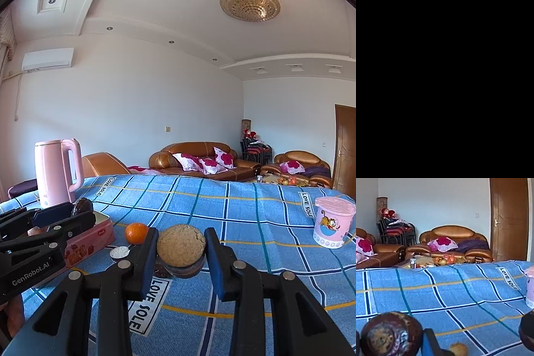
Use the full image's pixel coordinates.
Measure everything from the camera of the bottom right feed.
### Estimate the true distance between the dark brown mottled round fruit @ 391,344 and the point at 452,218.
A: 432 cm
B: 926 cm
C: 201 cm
A

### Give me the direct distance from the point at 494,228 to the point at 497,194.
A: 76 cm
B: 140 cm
A

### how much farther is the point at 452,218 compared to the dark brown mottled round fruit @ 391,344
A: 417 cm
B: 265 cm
A

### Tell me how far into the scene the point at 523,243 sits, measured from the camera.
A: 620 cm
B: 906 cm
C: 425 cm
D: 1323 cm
C

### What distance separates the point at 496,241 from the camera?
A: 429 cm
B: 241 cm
A

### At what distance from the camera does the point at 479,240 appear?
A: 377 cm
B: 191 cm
A

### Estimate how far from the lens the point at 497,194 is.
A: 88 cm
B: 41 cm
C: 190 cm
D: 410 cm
D

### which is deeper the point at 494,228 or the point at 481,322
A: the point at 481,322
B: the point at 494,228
B

